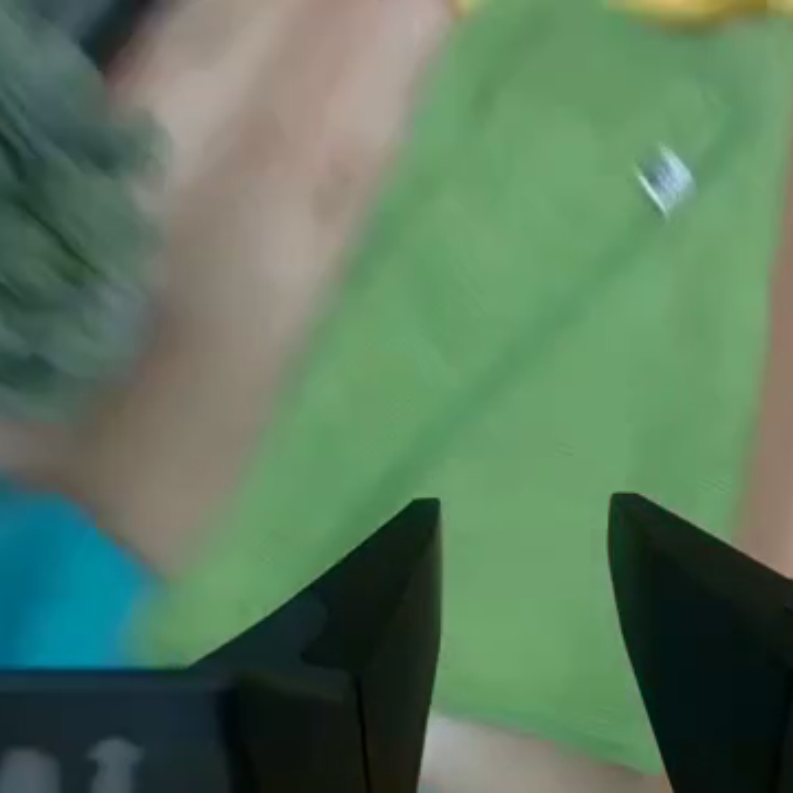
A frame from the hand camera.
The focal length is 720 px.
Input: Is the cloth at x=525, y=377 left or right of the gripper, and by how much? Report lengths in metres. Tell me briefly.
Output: Something like 0.015 m right.
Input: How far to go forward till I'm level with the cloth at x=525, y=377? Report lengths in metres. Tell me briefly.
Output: 0.151 m ahead.
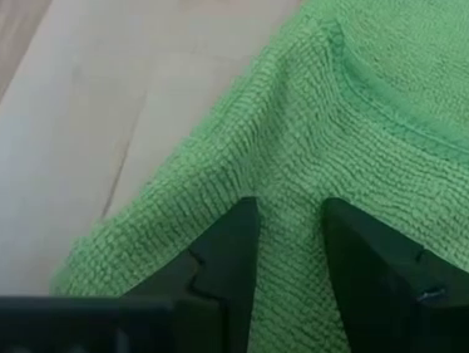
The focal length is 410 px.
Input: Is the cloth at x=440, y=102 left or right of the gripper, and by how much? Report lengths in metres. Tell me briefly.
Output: Something like 0.047 m right.
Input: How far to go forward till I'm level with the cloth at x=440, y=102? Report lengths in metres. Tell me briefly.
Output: 0.023 m ahead.
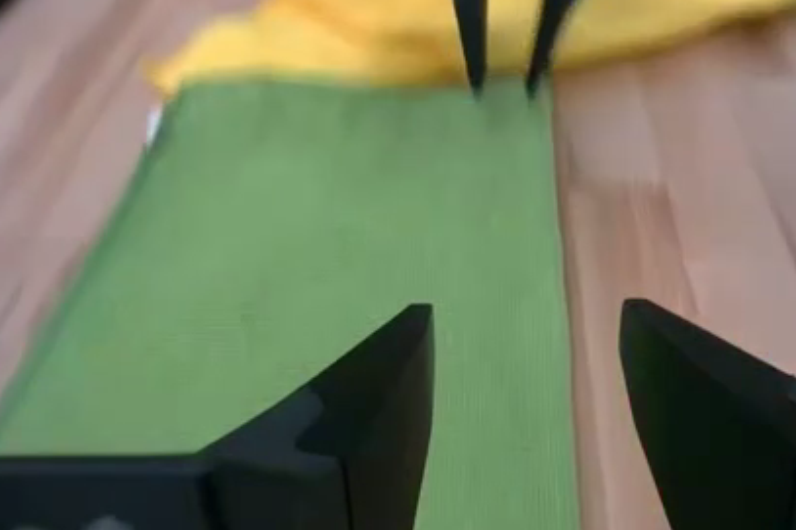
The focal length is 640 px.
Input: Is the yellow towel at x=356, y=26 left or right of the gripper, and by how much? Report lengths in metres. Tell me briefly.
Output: Something like 0.074 m left.
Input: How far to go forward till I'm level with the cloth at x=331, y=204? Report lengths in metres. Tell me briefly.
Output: 0.172 m ahead.
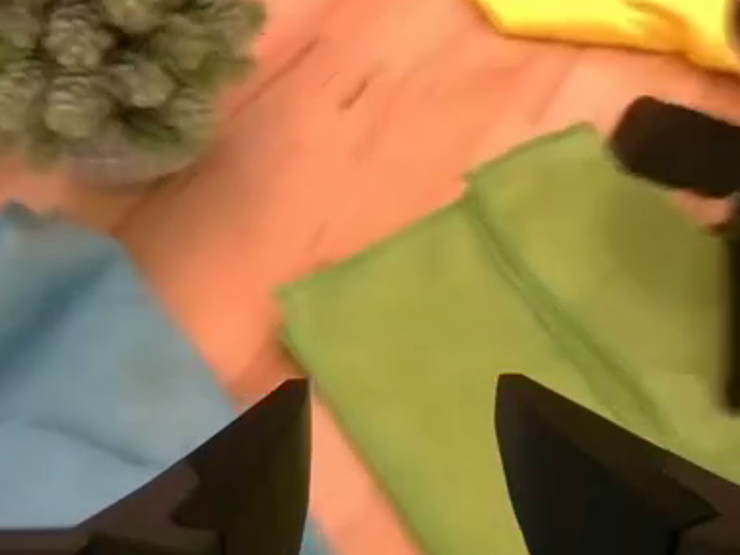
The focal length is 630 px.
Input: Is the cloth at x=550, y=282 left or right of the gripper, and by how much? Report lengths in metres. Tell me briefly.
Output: Something like 0.088 m right.
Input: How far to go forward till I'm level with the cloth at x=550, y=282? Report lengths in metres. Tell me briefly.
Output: 0.184 m ahead.
